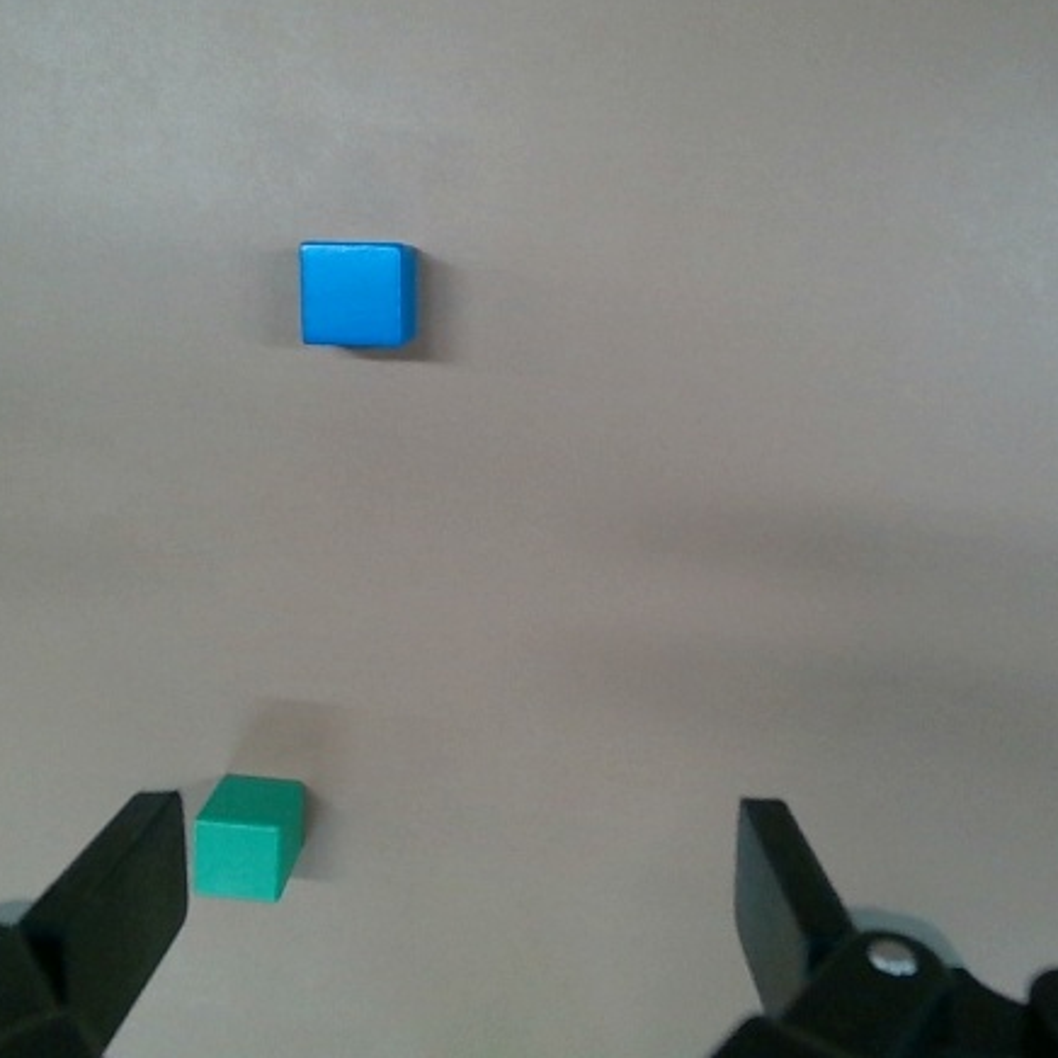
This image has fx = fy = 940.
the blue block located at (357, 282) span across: 5.6 cm.
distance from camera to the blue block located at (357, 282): 46.2 cm.
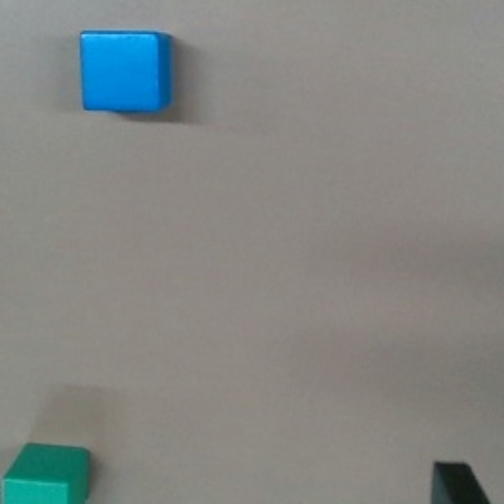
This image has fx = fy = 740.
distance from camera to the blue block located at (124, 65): 47.0 cm.
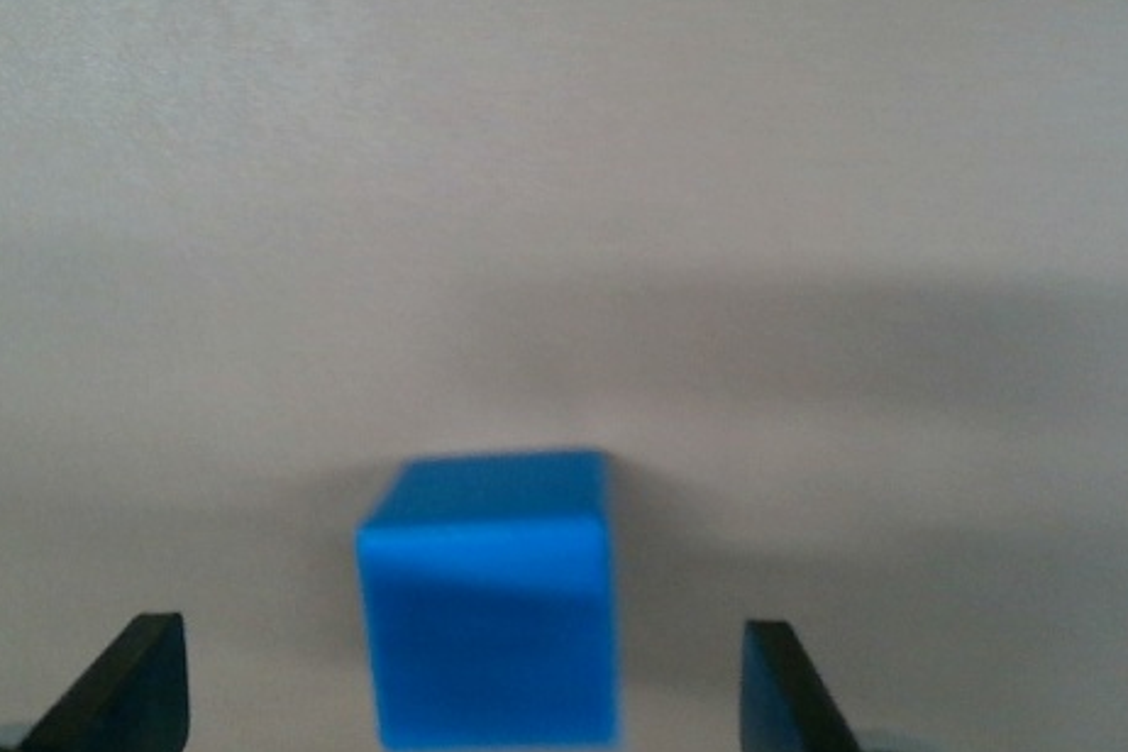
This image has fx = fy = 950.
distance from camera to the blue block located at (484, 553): 18.7 cm.
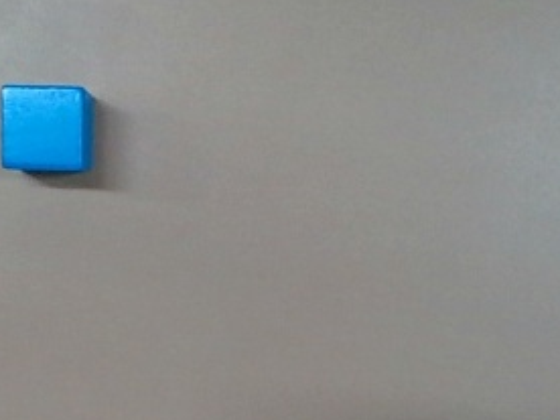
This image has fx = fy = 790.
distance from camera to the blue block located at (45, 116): 47.3 cm.
